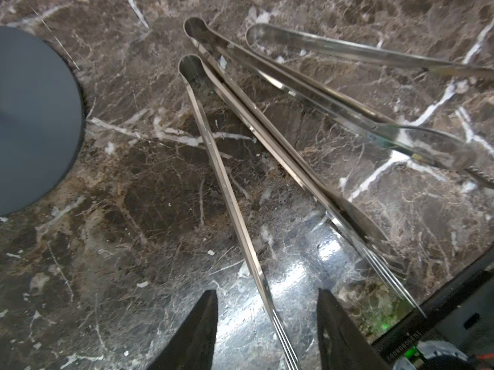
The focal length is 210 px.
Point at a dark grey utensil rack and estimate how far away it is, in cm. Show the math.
Location: (20, 128)
Opposite edges: (29, 33), (29, 204)
Size in pixels = 204 - 33 = 171 px
Real size ≈ 12.7 cm
Depth = focal length * real size / size in pixels = 210 * 12.7 / 171 = 15.6 cm
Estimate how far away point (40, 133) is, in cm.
16.0
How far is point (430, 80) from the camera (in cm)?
18.6
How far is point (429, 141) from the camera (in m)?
0.184
